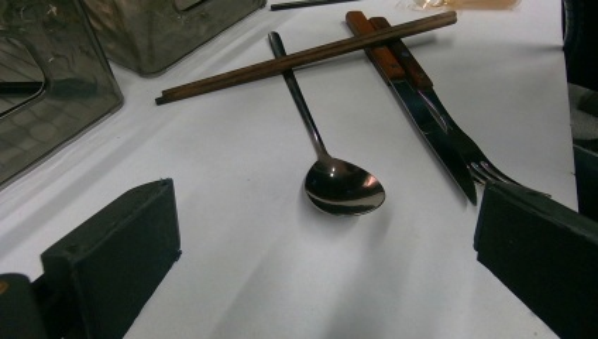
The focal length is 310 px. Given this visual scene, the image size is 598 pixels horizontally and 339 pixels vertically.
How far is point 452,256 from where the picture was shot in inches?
5.76

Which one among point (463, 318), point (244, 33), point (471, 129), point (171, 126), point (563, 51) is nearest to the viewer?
point (463, 318)

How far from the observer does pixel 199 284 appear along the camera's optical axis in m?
0.129

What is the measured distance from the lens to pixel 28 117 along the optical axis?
5.72 inches

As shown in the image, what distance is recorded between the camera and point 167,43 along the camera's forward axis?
0.205 meters

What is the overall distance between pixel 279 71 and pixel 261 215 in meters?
0.116

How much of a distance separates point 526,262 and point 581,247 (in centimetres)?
1.2

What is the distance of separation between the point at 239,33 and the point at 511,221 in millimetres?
243

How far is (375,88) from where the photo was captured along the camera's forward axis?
0.223 meters

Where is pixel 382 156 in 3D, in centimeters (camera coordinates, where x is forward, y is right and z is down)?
(18.3, 5.0, -0.8)

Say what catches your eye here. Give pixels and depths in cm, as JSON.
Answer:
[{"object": "wooden-handled knife", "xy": [423, 120], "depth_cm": 19.6}, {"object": "polished steel spoon", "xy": [343, 185], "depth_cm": 14.8}, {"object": "brown wooden chopstick", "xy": [310, 55], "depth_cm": 22.4}]

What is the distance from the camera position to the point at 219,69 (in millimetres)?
222

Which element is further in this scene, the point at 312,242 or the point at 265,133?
the point at 265,133

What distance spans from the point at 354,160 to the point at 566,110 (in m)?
0.176

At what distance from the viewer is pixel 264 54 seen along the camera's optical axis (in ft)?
0.782

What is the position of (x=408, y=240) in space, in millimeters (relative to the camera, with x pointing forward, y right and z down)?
(150, 54, 35)

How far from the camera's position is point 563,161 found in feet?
0.629

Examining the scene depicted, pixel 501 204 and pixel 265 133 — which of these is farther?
pixel 265 133
